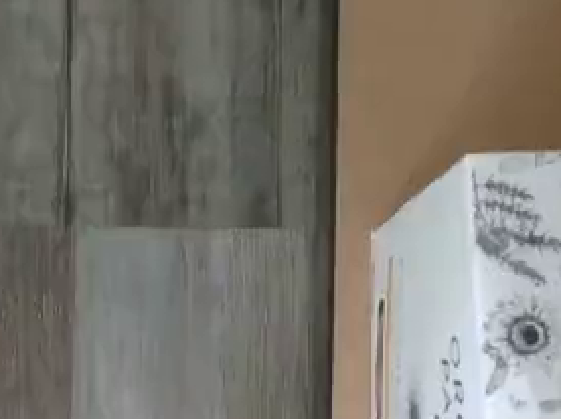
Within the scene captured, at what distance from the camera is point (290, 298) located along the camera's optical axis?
1.605ft

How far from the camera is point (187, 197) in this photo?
0.491 metres

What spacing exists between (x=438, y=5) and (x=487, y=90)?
35 millimetres

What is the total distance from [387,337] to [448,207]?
0.326 ft

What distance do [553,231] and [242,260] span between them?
264 millimetres

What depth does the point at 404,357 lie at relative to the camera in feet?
1.040

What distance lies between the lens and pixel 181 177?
0.492 m

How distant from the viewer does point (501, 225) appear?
0.236 meters

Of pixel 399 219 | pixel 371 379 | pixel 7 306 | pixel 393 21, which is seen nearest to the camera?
pixel 399 219

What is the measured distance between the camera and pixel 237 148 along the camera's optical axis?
49.5cm

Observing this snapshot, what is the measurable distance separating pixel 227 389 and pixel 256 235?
0.062 m

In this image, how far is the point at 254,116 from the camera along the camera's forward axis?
49.7 cm

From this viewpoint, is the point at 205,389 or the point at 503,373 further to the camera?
the point at 205,389

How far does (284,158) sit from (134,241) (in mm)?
69

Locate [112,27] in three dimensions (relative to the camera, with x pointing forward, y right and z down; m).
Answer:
(0.498, -0.069, -0.075)

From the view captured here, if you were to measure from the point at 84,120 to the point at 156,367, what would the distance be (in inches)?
4.08

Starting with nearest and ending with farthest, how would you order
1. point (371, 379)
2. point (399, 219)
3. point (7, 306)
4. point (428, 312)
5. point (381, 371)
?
point (428, 312) < point (399, 219) < point (381, 371) < point (371, 379) < point (7, 306)

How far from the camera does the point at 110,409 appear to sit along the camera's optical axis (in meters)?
0.480

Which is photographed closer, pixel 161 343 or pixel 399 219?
pixel 399 219

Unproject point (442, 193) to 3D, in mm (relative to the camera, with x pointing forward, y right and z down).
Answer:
(268, 36, -4)

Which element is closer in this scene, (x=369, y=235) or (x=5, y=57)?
(x=369, y=235)

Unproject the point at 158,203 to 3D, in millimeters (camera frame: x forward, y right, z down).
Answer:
(491, -49, -2)

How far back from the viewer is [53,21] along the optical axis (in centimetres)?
49.7
